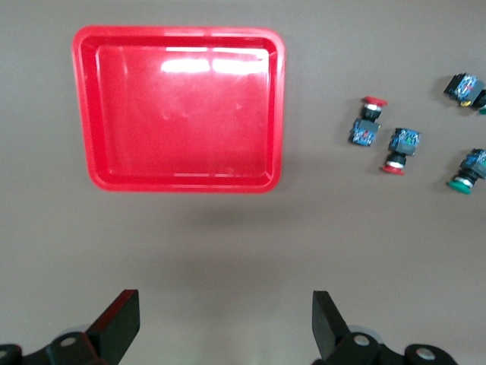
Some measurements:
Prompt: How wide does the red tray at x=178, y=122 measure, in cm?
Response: 32.9cm or so.

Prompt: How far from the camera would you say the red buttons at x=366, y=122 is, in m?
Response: Looks like 0.485m.

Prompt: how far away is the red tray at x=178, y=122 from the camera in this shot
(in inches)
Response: It's about 20.0in away.

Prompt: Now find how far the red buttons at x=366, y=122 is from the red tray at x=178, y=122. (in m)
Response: It comes to 0.316m.

